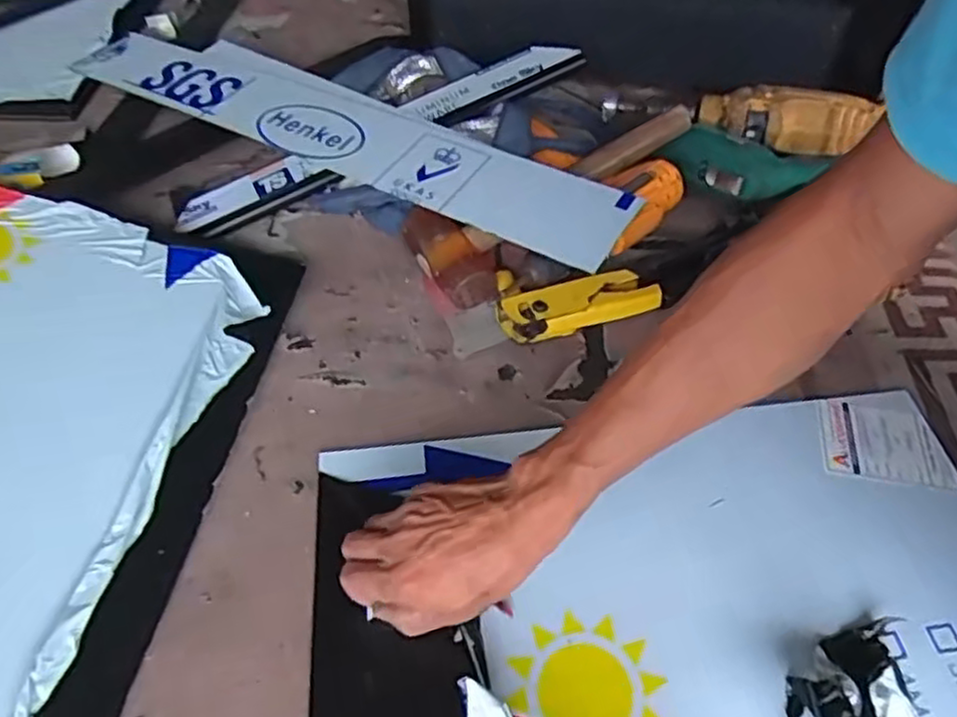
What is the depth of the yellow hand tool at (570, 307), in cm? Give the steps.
Edge pixels: (495, 309), (662, 303)
True span across the line of sight ≈ 14.0 cm
Apparent span = sqrt((662 - 495)^2 + (309 - 303)^2) = 167 px
Focal length ≈ 720 px
Distance from the camera = focal length * true span / apparent span = 720 * 14.0 / 167 = 60.4 cm
